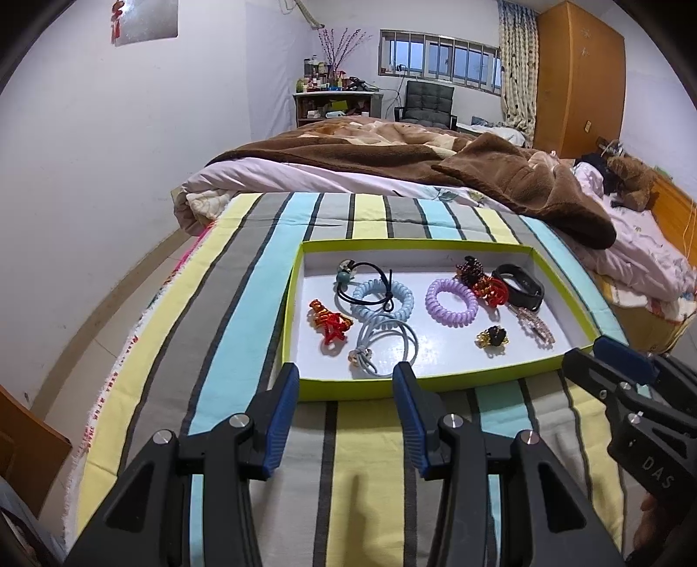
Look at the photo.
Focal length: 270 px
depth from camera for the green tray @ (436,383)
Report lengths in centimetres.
16.0 cm
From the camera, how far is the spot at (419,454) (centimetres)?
7.0 cm
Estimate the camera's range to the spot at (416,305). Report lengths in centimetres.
23.9 cm
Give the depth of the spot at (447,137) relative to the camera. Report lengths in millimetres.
886 mm
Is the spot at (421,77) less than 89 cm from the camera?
no
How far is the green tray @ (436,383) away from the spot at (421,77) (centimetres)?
281.5 cm
